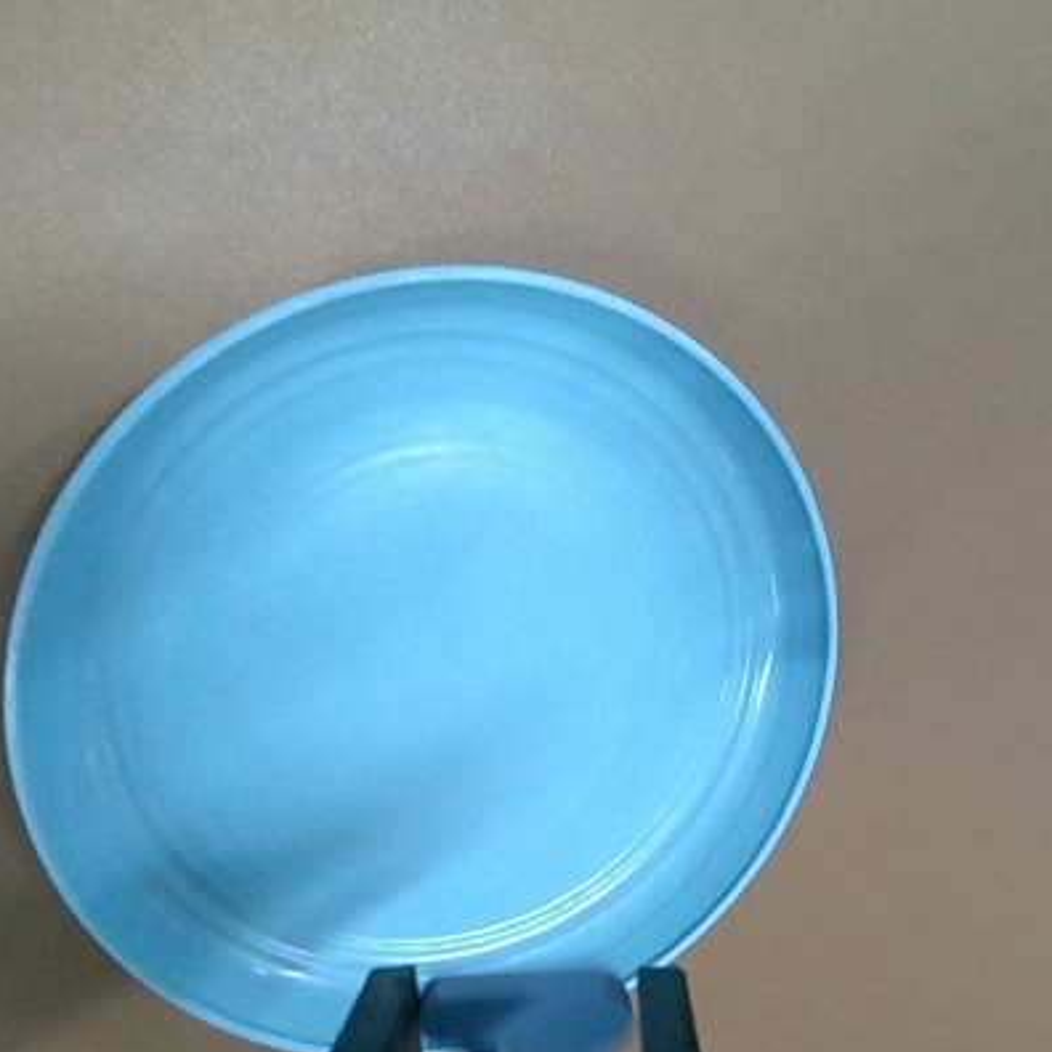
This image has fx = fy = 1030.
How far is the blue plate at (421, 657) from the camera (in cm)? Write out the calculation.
Actual span ≈ 19.3 cm
Edges: (8, 747), (826, 544)
Apparent span = √((826 − 8)² + (747 − 544)²) = 843 px
Distance = focal length × actual span / apparent span = 1030 × 19.3 / 843 = 23.6 cm
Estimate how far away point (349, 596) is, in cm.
24.6
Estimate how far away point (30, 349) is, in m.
0.213
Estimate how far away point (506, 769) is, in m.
0.273
